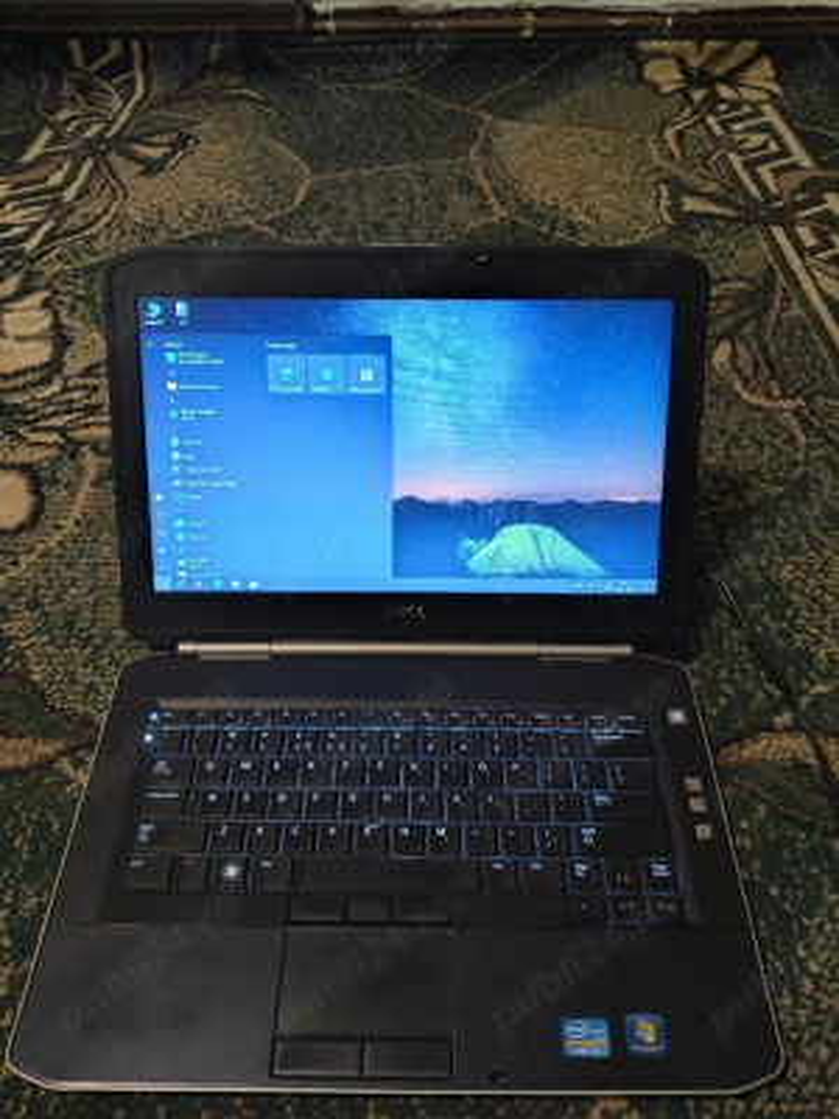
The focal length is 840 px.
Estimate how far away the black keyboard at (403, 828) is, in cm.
45.3
